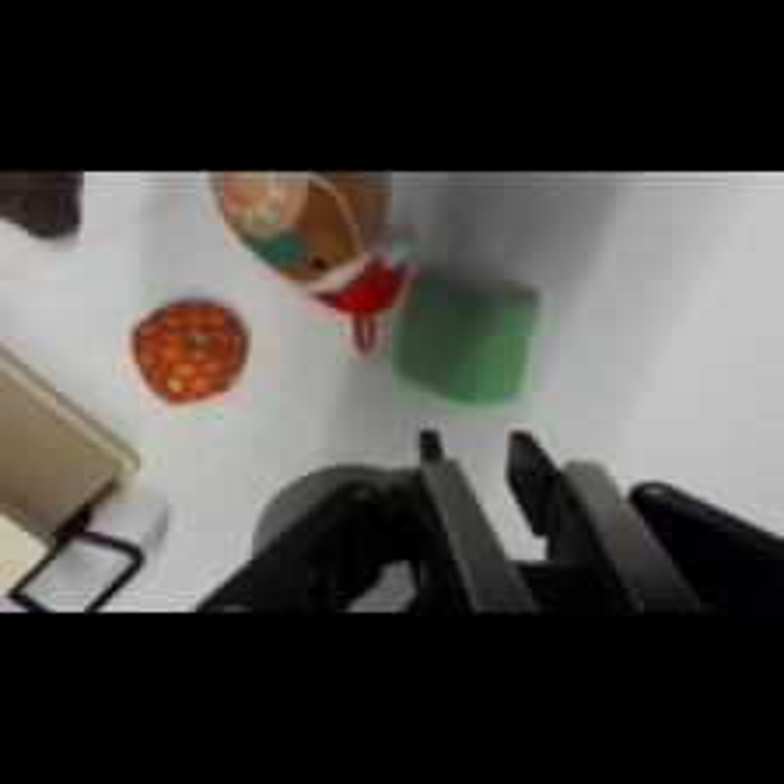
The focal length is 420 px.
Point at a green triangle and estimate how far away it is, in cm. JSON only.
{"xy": [467, 337], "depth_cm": 28.3}
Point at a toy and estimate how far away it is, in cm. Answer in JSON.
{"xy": [316, 225], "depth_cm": 22.6}
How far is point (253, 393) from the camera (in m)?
0.33
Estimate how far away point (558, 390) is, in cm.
34.2
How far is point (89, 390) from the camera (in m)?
0.32
